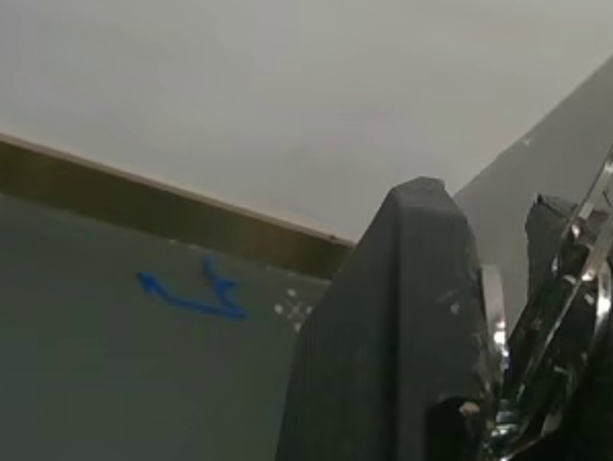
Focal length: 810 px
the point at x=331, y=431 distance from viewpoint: 6.4 centimetres
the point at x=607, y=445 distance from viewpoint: 6.7 centimetres
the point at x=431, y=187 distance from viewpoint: 8.6 centimetres
